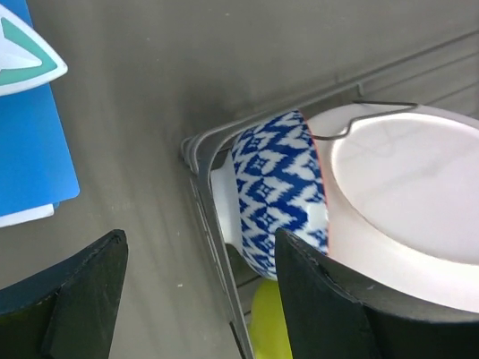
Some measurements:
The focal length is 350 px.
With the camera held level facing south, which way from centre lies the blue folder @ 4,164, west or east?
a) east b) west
a
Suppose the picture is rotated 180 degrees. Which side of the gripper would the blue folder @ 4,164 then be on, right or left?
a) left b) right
b
